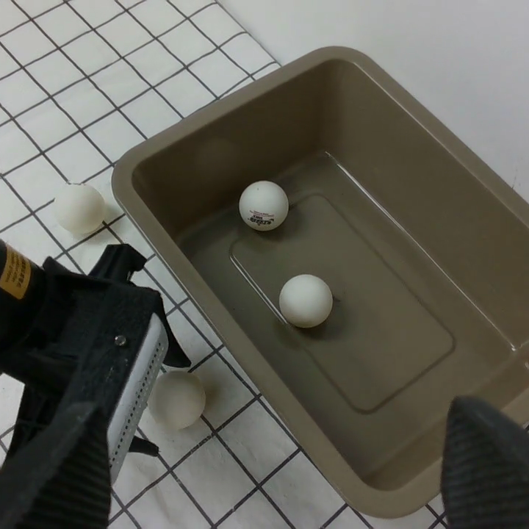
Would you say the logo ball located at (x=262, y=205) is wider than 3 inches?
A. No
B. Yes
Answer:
A
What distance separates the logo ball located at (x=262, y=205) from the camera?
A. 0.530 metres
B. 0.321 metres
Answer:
A
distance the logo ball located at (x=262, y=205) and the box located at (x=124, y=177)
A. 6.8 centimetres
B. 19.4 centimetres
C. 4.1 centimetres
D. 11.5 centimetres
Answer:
D
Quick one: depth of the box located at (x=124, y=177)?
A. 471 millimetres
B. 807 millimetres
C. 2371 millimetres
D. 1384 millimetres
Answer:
A
